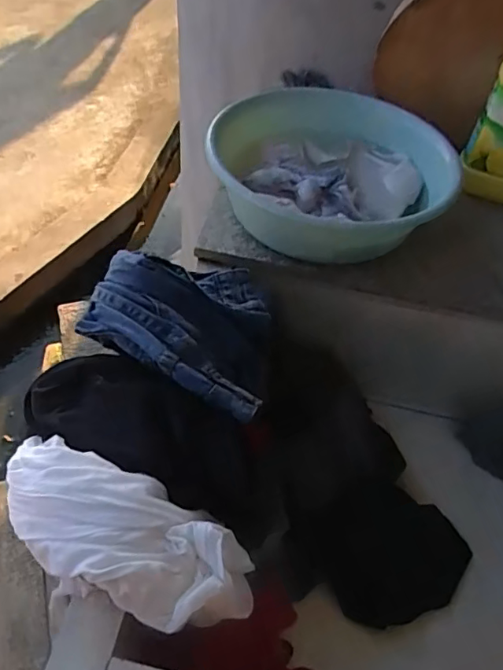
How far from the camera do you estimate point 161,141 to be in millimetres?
2119

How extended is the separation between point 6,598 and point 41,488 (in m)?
0.863

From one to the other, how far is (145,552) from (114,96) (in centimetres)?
268.3

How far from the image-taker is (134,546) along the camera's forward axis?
15.18 inches

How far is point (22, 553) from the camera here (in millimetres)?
1117

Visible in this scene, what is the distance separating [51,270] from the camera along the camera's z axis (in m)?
1.780

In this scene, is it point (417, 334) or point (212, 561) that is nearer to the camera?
point (212, 561)

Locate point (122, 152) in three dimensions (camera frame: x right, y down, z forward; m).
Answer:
(-0.519, -0.725, 2.169)

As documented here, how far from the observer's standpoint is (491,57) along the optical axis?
2.336ft

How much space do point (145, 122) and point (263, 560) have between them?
2.173 m

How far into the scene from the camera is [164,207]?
85.35 inches

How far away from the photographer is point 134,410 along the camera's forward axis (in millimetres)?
452

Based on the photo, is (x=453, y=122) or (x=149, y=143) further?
(x=149, y=143)

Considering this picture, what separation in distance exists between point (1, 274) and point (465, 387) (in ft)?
4.794

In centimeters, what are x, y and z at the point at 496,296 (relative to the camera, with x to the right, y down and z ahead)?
(28.2, -4.4, 64.0)

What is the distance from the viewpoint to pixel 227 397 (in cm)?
45.9

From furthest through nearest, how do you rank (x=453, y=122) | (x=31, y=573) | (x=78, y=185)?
1. (x=78, y=185)
2. (x=31, y=573)
3. (x=453, y=122)

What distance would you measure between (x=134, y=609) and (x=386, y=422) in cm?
50.2

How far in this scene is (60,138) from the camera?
234.5 cm

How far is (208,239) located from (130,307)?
205mm

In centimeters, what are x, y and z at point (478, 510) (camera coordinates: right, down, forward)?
(30.3, 23.6, 71.8)

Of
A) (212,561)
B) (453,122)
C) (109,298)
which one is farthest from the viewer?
(453,122)

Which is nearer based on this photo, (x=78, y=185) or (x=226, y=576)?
(x=226, y=576)
